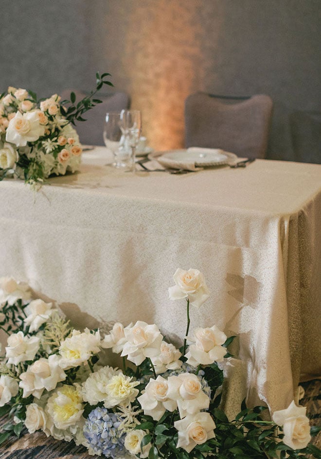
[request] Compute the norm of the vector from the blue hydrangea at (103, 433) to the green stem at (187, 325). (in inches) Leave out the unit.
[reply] 14.4
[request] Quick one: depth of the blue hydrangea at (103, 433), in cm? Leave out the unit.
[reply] 210.1
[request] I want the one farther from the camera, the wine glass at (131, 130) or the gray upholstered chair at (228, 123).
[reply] gray upholstered chair
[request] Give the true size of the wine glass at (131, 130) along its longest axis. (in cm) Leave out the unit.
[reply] 19.3
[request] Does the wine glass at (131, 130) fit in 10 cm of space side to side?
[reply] yes
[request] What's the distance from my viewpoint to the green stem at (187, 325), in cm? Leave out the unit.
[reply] 209.3
